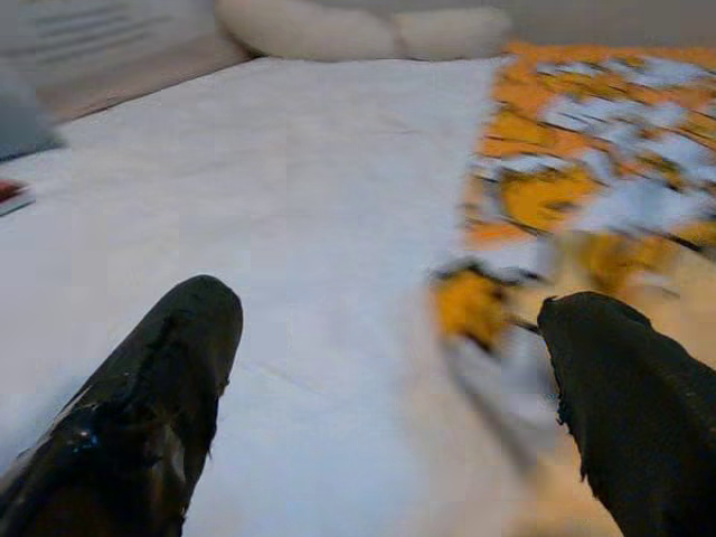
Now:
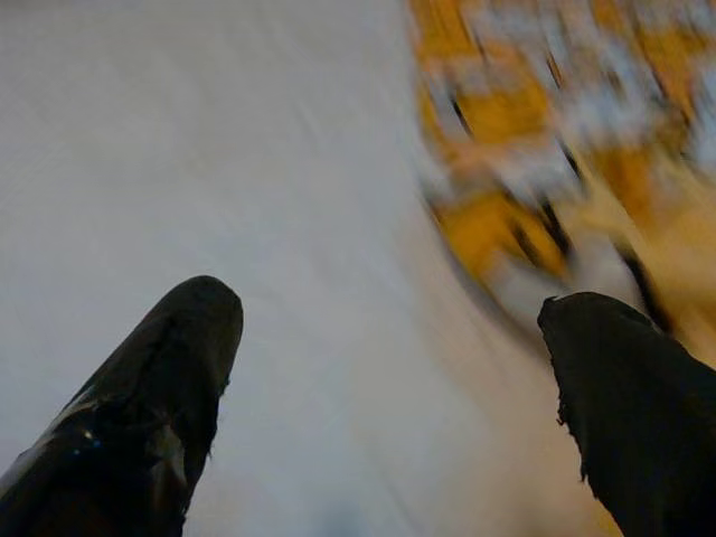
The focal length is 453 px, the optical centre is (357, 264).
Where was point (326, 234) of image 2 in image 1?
[340, 309]
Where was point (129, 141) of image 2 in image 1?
[211, 211]
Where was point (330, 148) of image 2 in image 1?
[372, 230]
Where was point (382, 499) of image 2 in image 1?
out of view
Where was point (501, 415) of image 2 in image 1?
[447, 516]
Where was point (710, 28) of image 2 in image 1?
out of view
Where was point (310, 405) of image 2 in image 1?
[272, 466]
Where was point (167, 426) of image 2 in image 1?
on the gripper
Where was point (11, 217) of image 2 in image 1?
[107, 266]
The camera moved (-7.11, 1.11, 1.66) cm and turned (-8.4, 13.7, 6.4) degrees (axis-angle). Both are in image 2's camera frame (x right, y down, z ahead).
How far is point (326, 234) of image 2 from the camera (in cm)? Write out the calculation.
In image 1: (340, 309)
Lens distortion: small
With the camera's turn undone = (340, 309) rotated by (8.4, -13.7, -6.4) degrees = (230, 251)
Disparity in x = 230 − 326 = -96 px
Pixels from centre = 230 − 357 = -127 px
Depth = (focal length × move right − pixels from centre × move ahead) / disparity = (453 × (-7.11) − (-127) × 1.66) / (-96) = (-3220.83 − (-210.82)) / (-96) = -3010.01 / (-96) = 31.4 cm
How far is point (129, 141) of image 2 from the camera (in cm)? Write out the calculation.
In image 1: (211, 211)
Lens distortion: small
With the camera's turn undone = (211, 211) rotated by (8.4, -13.7, -6.4) degrees = (62, 157)
Disparity in x = 62 − 129 = -67 px
Pixels from centre = 62 − 357 = -295 px
Depth = (focal length × move right − pixels from centre × move ahead) / disparity = (453 × (-7.11) − (-295) × 1.66) / (-67) = (-3220.83 − (-489.7)) / (-67) = -2731.13 / (-67) = 40.8 cm
